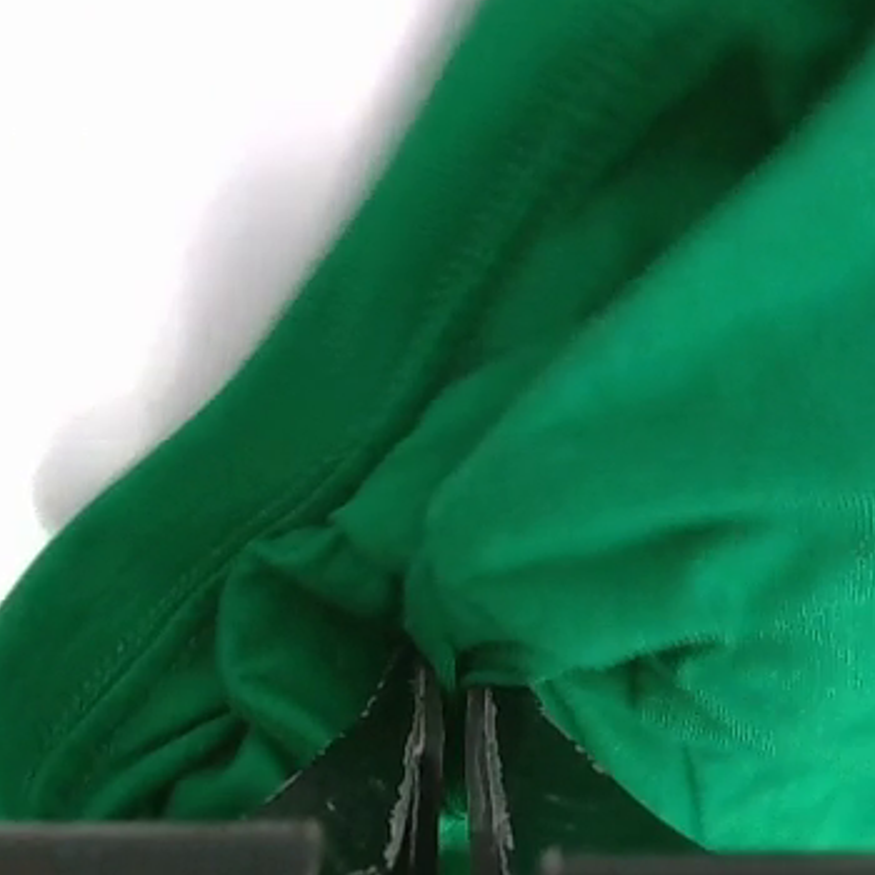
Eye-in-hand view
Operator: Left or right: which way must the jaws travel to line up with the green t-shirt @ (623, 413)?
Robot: right
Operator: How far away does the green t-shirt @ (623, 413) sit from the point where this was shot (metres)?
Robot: 0.126
